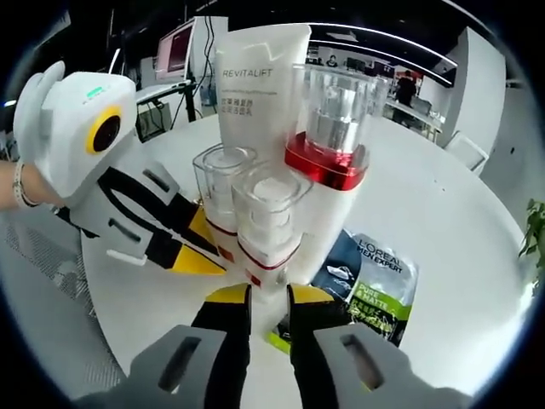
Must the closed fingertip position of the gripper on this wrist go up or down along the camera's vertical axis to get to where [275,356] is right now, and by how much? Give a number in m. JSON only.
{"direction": "down", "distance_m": 0.068}

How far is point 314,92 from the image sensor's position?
0.062 metres

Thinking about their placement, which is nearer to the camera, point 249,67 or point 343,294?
point 249,67

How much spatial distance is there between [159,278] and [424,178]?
54.0 cm

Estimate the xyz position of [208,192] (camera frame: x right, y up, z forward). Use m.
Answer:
(-0.032, 0.007, 0.089)

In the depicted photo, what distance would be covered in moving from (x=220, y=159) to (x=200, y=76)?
418.5 cm

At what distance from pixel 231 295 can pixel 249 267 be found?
0.020 meters

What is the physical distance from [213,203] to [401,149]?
22.65 inches

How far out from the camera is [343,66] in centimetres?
361.1

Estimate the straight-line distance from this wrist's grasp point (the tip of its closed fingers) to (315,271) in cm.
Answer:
2.9

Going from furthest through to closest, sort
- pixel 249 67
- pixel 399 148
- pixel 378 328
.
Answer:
pixel 399 148 → pixel 378 328 → pixel 249 67

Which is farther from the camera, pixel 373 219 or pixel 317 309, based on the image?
pixel 373 219

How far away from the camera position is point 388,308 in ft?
0.418

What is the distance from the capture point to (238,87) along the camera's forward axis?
0.081 meters

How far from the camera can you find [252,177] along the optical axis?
74mm

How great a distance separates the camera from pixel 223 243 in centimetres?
11.2

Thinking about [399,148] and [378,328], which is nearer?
[378,328]

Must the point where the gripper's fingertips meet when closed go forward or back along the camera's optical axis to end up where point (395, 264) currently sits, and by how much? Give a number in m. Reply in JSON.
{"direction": "forward", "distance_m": 0.037}

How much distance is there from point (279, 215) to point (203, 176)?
4.3 centimetres

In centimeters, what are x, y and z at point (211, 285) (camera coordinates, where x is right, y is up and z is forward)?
(-5.6, -7.7, 15.2)

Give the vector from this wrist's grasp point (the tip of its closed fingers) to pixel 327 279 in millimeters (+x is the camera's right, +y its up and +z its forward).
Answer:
(44, -17, 30)

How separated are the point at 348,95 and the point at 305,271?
116mm

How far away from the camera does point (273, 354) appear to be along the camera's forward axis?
0.357ft

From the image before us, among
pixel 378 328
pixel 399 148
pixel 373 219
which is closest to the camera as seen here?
pixel 378 328

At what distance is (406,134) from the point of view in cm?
58.5

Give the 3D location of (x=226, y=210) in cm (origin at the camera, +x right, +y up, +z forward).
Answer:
(-2.3, -0.3, 9.1)

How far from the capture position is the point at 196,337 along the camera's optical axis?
0.049m
